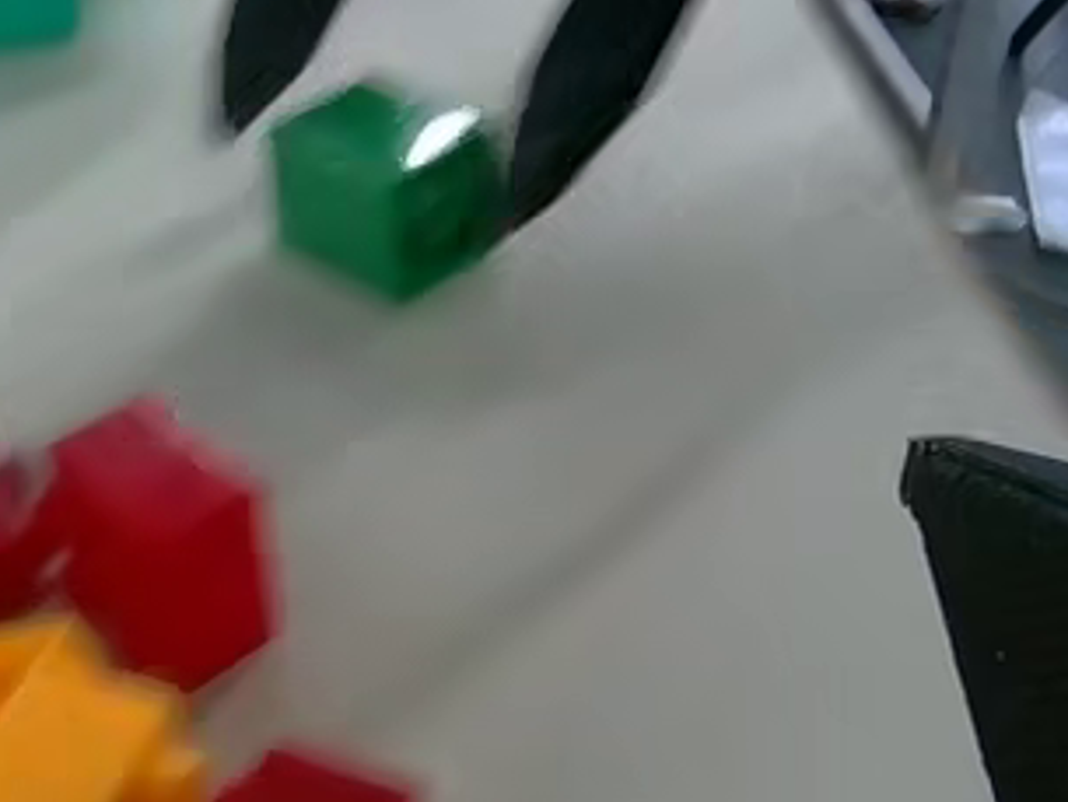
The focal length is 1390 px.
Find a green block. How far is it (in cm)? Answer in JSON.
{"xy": [390, 183], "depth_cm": 28.7}
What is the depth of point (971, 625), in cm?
9.2
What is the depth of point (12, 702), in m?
0.178
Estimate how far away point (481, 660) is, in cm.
21.8
